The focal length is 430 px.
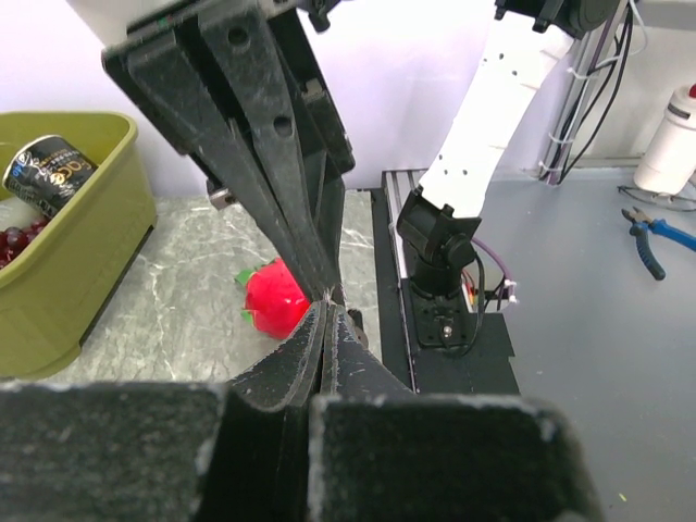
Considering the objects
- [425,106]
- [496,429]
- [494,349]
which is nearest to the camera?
[496,429]

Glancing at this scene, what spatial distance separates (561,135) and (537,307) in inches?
13.08

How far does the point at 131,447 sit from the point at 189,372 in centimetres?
51.7

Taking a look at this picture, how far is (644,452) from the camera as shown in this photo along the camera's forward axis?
0.421 m

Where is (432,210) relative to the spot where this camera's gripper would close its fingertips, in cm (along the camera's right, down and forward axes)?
(10.0, -7.6, 32.0)

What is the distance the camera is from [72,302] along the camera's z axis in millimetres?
494

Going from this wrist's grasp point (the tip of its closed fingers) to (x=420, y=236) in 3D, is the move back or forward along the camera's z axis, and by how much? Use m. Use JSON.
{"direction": "forward", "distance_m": 0.333}

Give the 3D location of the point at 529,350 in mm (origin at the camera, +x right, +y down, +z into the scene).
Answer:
(219, 105, 509)

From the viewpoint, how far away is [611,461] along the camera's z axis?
41.6 cm

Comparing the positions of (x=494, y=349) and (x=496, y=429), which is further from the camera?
(x=494, y=349)

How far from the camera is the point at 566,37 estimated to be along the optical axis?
36.8 cm

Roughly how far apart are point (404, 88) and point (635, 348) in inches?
19.56

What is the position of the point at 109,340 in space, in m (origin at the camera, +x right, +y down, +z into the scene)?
(-0.304, 0.099, 0.540)

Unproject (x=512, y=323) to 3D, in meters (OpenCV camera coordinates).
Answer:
(0.211, 0.076, 0.539)

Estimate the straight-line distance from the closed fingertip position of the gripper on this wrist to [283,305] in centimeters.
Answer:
32.5

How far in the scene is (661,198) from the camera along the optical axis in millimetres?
710

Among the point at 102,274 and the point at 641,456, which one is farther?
the point at 102,274

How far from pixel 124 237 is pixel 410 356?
0.429 meters

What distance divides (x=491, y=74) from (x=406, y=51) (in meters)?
0.292

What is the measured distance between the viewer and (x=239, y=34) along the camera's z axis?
0.143m

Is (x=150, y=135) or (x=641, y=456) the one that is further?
(x=150, y=135)

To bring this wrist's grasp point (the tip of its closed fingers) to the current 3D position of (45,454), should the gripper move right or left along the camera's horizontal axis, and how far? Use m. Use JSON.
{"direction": "left", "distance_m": 0.016}

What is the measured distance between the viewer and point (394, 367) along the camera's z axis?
0.506 meters

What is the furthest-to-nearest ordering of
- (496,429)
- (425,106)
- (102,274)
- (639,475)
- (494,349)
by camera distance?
(425,106), (102,274), (494,349), (639,475), (496,429)

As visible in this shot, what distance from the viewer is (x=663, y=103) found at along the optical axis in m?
0.791

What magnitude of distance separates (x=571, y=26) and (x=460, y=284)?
0.309 m

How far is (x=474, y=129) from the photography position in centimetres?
42.2
